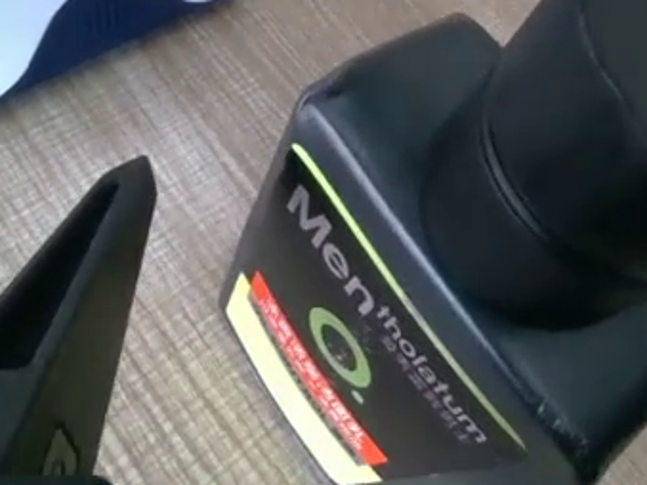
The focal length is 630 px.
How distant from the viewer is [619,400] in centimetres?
8.1

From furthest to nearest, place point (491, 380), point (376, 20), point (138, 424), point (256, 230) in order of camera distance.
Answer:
point (376, 20)
point (138, 424)
point (256, 230)
point (491, 380)

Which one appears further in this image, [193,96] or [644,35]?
[193,96]

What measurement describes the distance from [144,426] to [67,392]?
0.269 ft

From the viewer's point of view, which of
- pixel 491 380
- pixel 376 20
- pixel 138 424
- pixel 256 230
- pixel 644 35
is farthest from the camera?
pixel 376 20

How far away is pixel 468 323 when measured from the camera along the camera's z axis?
8.0 centimetres

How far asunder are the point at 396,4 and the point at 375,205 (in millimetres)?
170

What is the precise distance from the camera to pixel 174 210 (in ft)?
0.584

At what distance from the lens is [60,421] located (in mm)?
80

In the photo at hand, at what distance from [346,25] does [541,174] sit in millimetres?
172

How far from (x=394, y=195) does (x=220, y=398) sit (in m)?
0.105

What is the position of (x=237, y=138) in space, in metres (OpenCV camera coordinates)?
(-0.026, -0.032, 0.191)

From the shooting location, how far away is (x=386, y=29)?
0.223 metres

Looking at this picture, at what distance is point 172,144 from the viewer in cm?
18.4

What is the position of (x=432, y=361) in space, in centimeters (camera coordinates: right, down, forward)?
(1.6, 1.7, 9.0)

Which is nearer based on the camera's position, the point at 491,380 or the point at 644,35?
the point at 644,35

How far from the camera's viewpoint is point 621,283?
0.067 metres

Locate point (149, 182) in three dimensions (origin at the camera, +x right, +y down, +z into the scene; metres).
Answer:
(-0.032, -0.011, 0.117)

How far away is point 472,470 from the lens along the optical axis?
9.9cm

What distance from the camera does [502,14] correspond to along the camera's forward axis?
0.241m

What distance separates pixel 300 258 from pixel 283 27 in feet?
0.424

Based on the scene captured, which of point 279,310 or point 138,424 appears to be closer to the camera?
point 279,310

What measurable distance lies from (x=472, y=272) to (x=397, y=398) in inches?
1.37
